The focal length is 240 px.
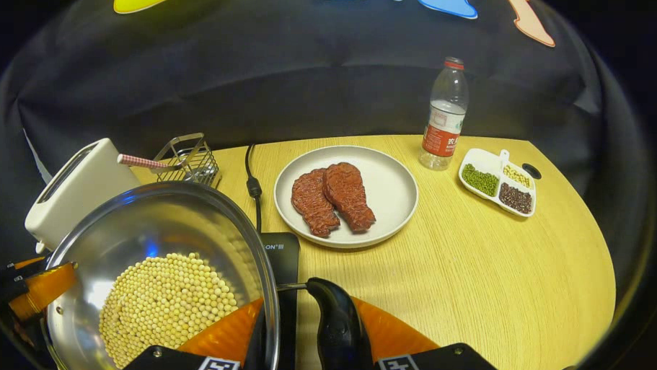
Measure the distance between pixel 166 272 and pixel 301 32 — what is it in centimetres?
46.5

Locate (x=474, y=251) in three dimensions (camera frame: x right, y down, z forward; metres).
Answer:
(0.205, 0.096, 0.259)

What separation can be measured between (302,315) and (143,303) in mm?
166

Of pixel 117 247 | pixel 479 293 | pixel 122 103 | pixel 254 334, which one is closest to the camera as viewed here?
pixel 254 334

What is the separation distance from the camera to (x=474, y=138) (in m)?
0.498

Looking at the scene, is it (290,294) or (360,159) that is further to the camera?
(360,159)

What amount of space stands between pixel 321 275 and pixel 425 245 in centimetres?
14.3

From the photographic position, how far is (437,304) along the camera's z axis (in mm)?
210

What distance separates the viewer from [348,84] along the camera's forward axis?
1.380 feet

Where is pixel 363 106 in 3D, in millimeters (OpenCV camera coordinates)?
(77, -188, 457)

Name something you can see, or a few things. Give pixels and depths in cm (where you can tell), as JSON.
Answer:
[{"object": "plate", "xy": [392, 183], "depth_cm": 36.3}, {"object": "pot", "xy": [158, 223], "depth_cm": 18.8}, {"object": "black cable", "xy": [252, 183]}, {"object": "wooden table", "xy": [490, 280], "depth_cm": 22.0}, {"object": "water bottle", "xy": [443, 118]}, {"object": "divided dish", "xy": [499, 183], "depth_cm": 33.8}]

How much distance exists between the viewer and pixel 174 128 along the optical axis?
1.325ft

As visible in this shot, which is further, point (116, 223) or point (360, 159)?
point (360, 159)

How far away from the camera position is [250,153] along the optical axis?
0.463 metres

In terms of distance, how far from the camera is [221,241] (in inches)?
6.98

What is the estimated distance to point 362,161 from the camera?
403mm

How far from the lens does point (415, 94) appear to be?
0.437m

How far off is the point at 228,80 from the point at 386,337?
1.605 feet
